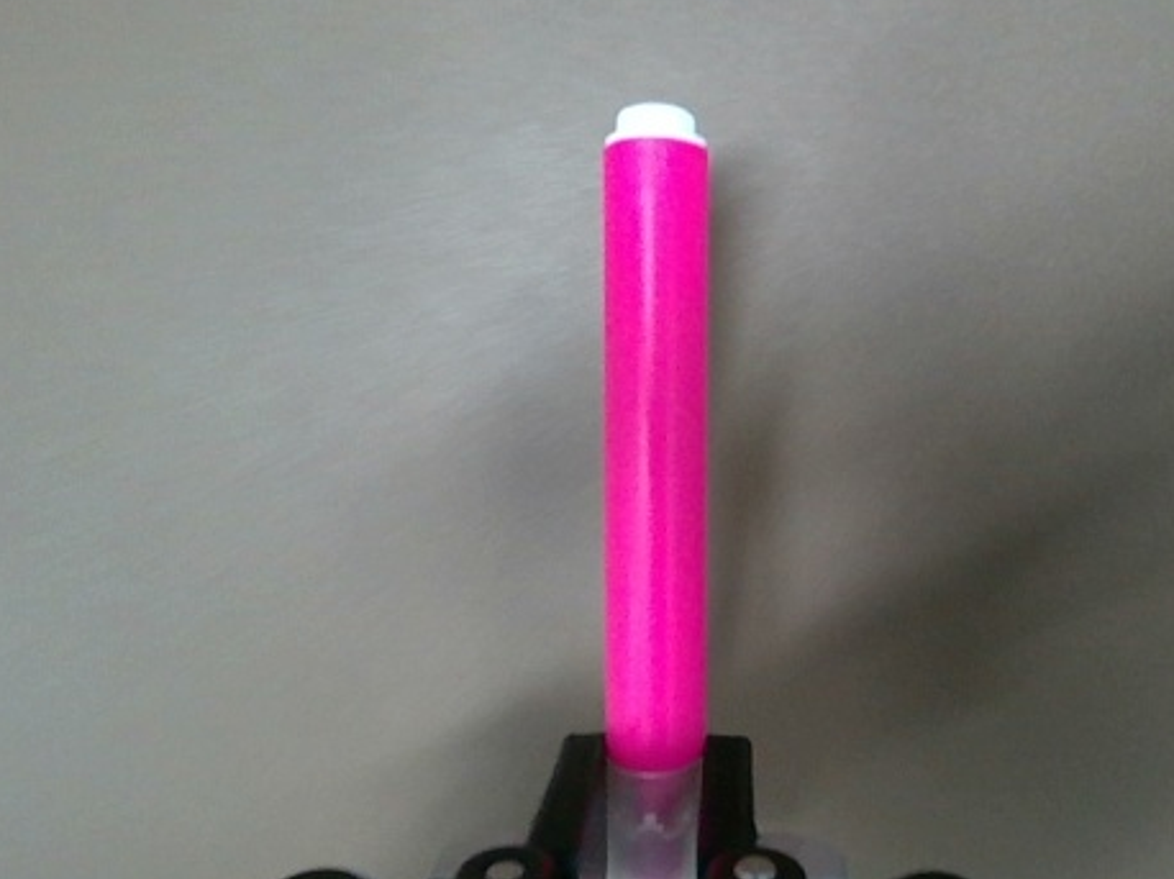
Question: Whats the length of the pink marker at [652, 152]
Measure in cm. Roughly is fine.
Answer: Roughly 9 cm at its longest.

Question: Would you say the pink marker at [652, 152] is wider than 3.2 cm? (Y/N)
Answer: N

